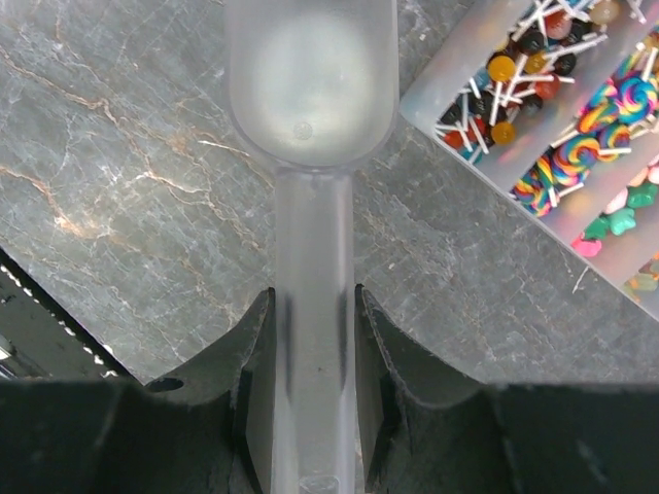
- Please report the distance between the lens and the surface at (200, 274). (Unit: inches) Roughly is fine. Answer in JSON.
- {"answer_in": 13}
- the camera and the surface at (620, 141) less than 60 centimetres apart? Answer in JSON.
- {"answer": true}
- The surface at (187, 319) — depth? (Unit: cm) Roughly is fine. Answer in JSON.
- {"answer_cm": 34}
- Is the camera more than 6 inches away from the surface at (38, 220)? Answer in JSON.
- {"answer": true}
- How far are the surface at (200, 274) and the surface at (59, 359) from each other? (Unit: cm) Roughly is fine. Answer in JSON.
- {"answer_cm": 13}
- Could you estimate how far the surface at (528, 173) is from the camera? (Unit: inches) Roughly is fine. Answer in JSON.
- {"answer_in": 12}
